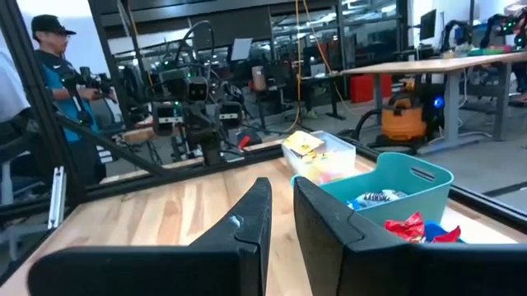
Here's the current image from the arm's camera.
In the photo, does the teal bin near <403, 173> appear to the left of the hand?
No
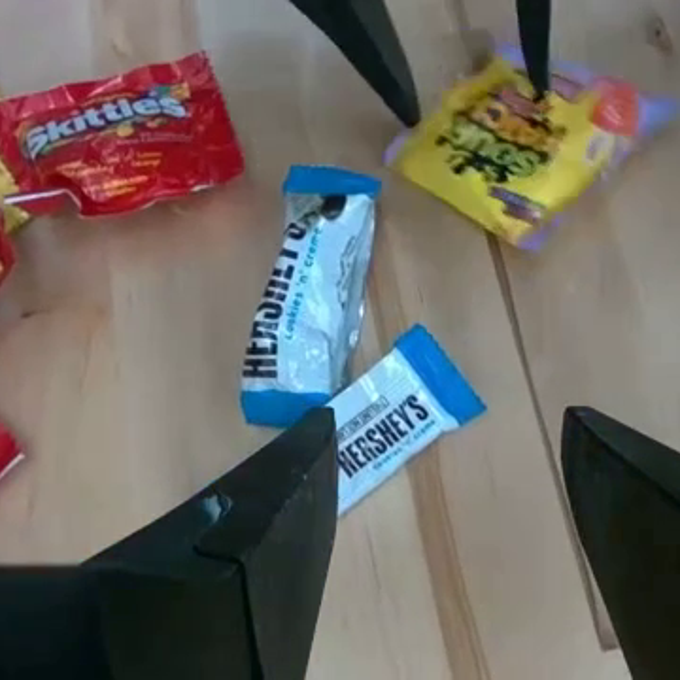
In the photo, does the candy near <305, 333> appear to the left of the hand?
Yes
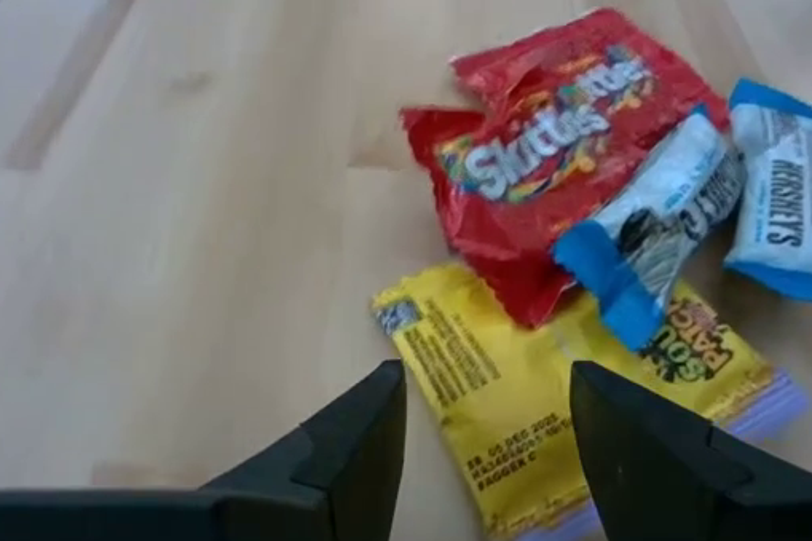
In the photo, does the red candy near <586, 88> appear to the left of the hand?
No
